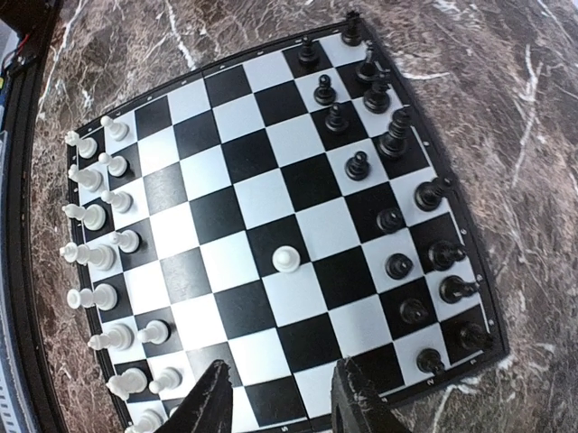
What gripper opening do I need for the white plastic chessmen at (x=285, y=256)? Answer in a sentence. The width of the white plastic chessmen at (x=285, y=256) is 1.6 centimeters.
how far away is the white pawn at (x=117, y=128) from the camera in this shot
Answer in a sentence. Along the camera's viewing axis, the white pawn at (x=117, y=128) is 21.4 centimeters out.
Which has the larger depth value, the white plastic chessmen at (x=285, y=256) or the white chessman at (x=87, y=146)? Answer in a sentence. Between the white plastic chessmen at (x=285, y=256) and the white chessman at (x=87, y=146), the one lying at greater depth is the white chessman.
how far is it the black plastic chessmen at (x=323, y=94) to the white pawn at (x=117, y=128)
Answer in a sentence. The actual distance between the black plastic chessmen at (x=323, y=94) and the white pawn at (x=117, y=128) is close to 15.9 centimeters.
